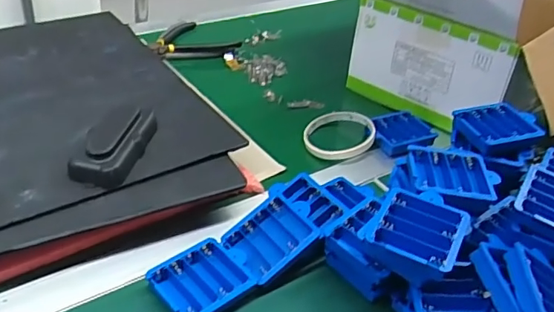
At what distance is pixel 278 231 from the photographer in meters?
0.475

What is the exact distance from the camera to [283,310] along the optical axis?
1.435ft

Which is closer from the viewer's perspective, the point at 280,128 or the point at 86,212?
the point at 86,212

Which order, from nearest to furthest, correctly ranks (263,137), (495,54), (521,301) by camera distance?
(521,301) → (495,54) → (263,137)

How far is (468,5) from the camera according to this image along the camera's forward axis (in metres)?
0.554

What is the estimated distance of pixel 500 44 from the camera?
1.880 ft

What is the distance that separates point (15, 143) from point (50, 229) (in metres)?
0.120

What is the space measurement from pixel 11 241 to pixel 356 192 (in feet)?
1.024

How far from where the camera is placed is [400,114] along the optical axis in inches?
26.26

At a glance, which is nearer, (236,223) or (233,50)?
(236,223)

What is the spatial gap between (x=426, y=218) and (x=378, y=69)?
1.023 ft

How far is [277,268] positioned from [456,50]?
0.336 meters

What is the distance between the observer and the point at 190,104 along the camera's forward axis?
1.946ft

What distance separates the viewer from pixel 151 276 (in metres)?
0.437

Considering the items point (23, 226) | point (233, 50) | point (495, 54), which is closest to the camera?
point (23, 226)

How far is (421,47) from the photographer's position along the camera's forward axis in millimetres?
641

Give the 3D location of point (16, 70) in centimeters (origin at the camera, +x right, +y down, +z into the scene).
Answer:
(-29.3, -9.6, 60.7)

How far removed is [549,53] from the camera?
0.609m

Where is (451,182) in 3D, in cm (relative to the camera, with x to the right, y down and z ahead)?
(15.1, 2.3, 46.4)

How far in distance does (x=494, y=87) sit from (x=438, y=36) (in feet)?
0.280

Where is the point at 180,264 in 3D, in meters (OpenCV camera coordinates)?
(-0.081, 0.091, 0.452)

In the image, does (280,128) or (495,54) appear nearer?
(495,54)

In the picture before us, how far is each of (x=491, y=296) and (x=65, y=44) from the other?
1.795ft
